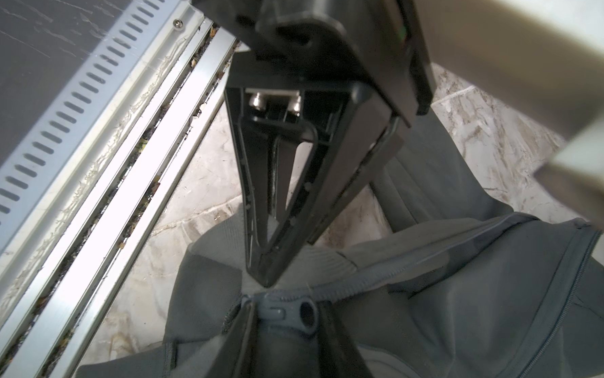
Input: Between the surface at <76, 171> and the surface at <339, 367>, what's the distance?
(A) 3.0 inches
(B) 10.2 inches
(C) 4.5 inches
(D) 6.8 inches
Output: B
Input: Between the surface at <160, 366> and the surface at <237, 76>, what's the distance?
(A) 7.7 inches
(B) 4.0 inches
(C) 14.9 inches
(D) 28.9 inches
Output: A
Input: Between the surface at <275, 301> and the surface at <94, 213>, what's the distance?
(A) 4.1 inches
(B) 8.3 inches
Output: B
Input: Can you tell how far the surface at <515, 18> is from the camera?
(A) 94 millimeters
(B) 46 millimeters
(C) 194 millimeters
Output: B
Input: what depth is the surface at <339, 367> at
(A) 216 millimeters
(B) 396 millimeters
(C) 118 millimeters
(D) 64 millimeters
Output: D
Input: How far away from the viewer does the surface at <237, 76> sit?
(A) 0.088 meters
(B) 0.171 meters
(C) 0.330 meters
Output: A
